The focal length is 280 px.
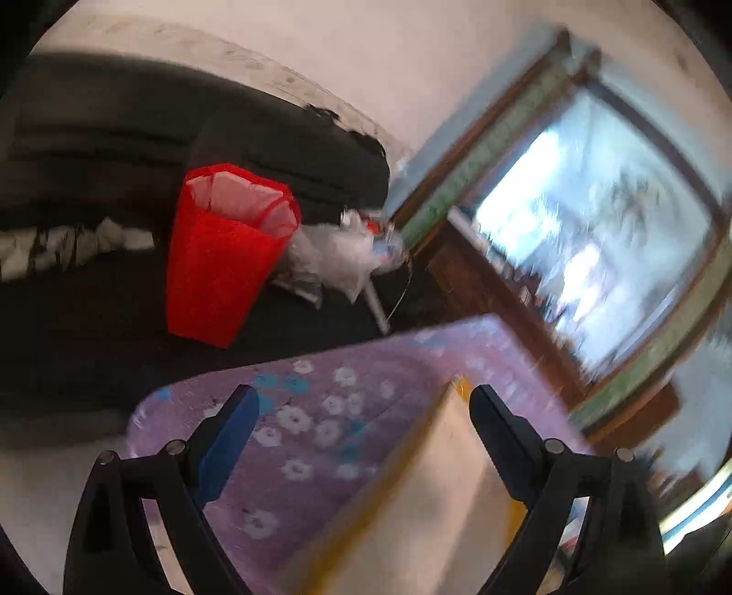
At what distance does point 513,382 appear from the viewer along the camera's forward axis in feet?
1.471

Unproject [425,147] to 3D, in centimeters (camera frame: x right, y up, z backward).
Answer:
(37.0, 97.1, -147.2)

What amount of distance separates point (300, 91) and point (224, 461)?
3.936 ft

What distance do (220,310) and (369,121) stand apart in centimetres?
119.1

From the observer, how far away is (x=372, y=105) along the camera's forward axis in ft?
3.598

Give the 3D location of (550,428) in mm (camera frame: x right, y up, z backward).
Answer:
(359, -232, -420)

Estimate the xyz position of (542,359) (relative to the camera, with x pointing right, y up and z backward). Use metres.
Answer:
(0.856, -0.243, -1.142)

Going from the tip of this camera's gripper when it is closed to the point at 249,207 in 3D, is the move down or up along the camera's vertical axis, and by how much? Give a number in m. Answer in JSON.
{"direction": "up", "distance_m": 0.233}

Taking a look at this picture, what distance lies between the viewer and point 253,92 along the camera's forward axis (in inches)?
26.65

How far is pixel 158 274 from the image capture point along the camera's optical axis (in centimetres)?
56.5

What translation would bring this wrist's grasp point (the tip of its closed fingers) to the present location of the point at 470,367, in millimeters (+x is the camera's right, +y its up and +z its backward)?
(154, -51, -252)

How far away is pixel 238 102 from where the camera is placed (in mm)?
637

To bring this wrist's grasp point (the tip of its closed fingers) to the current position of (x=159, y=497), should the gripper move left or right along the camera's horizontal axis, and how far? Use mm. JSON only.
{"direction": "left", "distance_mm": 49}

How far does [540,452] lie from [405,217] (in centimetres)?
169.6

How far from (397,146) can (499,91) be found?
74.1 cm

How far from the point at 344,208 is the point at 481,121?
38.89 inches

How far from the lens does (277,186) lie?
53.7 centimetres

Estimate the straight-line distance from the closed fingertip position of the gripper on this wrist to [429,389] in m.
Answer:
0.192

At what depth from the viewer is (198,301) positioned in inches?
17.34

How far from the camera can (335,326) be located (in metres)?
0.823

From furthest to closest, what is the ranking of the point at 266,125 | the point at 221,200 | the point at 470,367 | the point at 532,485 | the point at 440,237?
the point at 440,237
the point at 266,125
the point at 221,200
the point at 470,367
the point at 532,485

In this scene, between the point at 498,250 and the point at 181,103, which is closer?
the point at 181,103

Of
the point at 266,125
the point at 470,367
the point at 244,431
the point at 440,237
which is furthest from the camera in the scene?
the point at 440,237

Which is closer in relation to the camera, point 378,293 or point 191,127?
point 191,127

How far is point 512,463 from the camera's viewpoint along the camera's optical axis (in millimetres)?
69

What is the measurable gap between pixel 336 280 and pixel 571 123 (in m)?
1.659

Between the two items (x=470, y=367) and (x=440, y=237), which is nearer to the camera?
(x=470, y=367)
